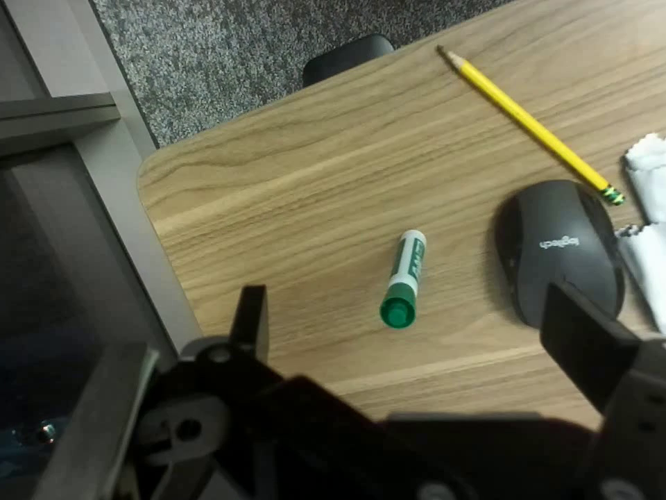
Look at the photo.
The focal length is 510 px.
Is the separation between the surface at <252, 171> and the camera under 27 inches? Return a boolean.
true
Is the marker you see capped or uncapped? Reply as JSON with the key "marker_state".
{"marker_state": "capped"}
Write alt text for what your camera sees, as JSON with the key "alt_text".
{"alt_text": "A wooden desk with a marker, a pencil, a computer mouse and white cloth, seen past a dark gripper"}
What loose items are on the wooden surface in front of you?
Marker, pencil, computer mouse, white cloth
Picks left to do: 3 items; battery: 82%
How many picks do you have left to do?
I have 3 items left to pick.
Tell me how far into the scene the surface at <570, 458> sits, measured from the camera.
3.5 inches
